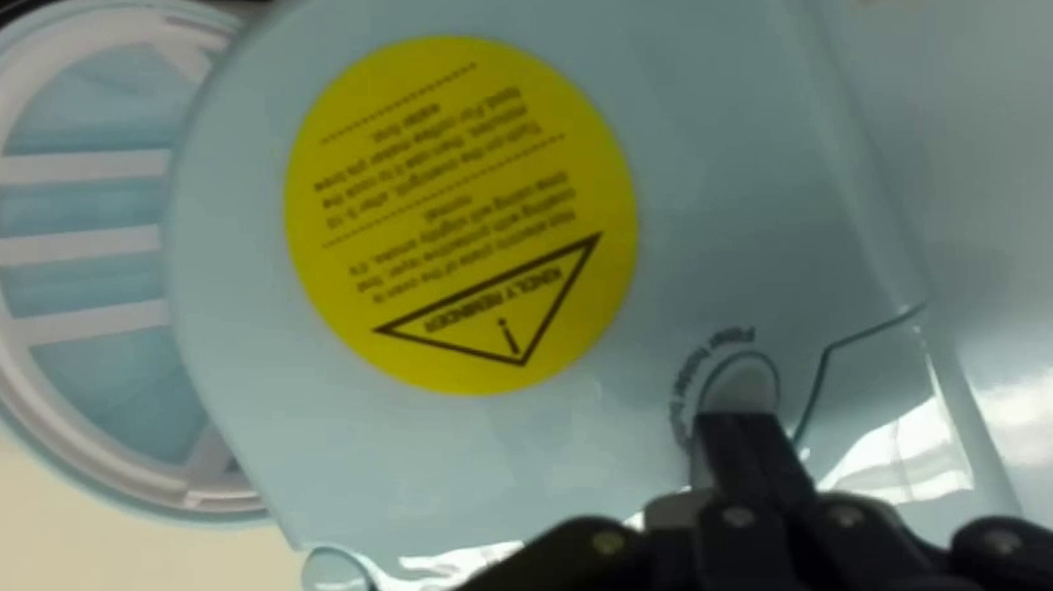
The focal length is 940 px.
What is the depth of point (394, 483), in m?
0.192
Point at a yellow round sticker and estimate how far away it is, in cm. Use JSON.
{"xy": [462, 213], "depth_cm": 16.9}
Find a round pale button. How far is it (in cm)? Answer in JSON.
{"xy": [741, 380], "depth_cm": 17.2}
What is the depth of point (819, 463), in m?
0.176
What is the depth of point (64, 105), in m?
0.207
